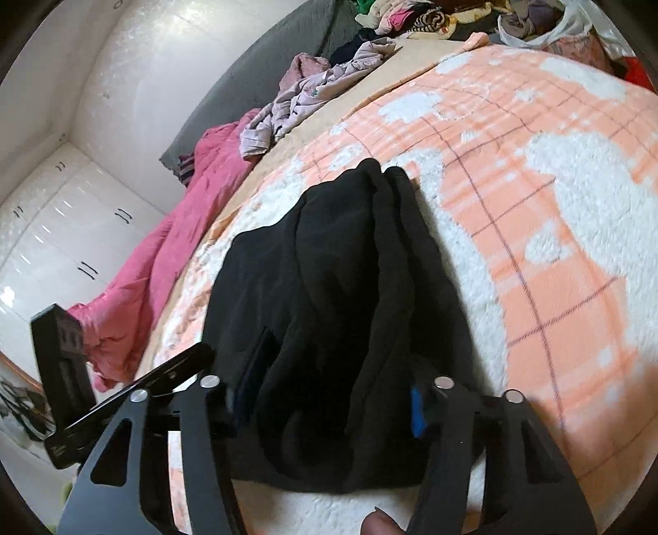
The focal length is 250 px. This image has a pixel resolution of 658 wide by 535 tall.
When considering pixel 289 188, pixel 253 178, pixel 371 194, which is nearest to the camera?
pixel 371 194

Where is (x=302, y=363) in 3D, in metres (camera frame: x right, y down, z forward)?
(-0.012, 0.043, 0.111)

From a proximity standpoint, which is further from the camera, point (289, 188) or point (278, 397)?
point (289, 188)

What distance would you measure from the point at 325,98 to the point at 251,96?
4.157ft

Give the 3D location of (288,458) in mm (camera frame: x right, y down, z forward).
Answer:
(-19, 94, 99)

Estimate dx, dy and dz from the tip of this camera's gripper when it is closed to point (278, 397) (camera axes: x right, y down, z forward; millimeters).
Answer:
(-24, 22, -24)

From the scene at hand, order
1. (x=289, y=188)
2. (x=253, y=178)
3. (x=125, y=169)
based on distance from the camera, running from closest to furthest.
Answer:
(x=289, y=188), (x=253, y=178), (x=125, y=169)

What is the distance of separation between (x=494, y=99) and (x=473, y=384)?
28.6cm

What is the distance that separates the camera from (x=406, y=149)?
0.25 meters

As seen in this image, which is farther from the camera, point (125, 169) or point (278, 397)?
point (125, 169)

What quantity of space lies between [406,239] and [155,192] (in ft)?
10.18

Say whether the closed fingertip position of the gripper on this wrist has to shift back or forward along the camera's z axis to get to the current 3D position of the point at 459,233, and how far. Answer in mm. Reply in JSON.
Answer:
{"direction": "forward", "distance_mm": 21}

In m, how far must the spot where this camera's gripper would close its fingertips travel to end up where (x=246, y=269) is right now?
0.12

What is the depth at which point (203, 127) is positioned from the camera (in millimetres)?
1697

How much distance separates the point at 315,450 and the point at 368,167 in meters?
0.19

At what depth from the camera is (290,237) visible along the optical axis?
17.3 centimetres

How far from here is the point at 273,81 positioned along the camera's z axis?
1.45 meters

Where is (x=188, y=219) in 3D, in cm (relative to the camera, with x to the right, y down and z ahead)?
(-56.8, -20.8, 90.5)

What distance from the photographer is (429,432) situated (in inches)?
2.38

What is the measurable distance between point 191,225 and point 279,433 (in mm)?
974

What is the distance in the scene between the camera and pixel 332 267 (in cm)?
13.3

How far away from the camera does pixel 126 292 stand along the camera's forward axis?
0.76m

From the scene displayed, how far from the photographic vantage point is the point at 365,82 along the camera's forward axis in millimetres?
581

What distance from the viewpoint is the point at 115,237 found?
192.0cm

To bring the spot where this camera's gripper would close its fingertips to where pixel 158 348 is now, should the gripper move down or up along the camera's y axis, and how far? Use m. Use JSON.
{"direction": "down", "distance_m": 0.189}

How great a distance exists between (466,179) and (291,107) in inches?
35.59
